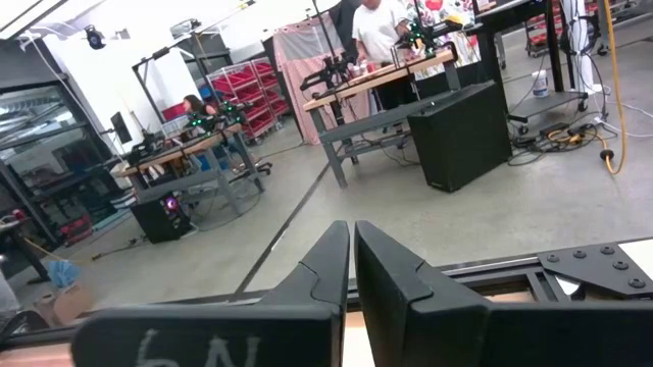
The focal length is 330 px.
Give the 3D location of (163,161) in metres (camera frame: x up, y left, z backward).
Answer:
(0.171, 1.419, -2.920)

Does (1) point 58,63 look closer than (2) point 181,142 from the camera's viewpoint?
No

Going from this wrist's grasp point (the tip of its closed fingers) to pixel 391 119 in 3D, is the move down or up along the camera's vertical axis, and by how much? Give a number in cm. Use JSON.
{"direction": "up", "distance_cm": 50.2}

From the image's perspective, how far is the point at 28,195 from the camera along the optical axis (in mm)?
3819

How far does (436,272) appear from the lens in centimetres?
7.0

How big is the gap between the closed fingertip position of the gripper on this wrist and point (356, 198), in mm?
2636

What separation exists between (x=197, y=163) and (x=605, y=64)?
4.252 m

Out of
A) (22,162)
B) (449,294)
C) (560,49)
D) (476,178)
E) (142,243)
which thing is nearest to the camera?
(449,294)

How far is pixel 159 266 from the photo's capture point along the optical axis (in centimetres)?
273.8

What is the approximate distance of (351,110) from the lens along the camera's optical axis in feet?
9.291

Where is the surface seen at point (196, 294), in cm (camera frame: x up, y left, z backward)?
(-73.4, 82.8, -213.7)

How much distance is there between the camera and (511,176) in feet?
7.400

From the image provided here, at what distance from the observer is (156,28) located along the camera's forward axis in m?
4.363

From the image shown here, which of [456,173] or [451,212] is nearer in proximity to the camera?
[451,212]

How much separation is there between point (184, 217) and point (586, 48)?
3818 mm

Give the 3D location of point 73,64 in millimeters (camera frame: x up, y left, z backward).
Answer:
(1399, 3013, -3948)

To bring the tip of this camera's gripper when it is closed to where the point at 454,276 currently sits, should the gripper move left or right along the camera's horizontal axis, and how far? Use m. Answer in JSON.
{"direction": "right", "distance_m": 0.118}

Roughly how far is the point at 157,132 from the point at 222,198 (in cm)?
98.4

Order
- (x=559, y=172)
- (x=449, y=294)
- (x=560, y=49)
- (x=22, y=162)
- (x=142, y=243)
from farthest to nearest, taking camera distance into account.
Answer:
(x=22, y=162) → (x=142, y=243) → (x=560, y=49) → (x=559, y=172) → (x=449, y=294)

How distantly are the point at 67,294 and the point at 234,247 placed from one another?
1294 mm

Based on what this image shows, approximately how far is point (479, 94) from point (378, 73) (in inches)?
29.66

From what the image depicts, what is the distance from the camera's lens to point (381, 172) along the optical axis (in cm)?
305.9

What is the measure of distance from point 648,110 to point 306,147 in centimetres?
345.7

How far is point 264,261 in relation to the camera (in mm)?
2217

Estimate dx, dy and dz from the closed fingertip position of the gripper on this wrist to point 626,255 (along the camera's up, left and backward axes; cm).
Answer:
(-4.4, -24.1, -16.4)

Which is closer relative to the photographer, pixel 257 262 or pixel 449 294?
pixel 449 294

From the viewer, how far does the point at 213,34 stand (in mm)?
4974
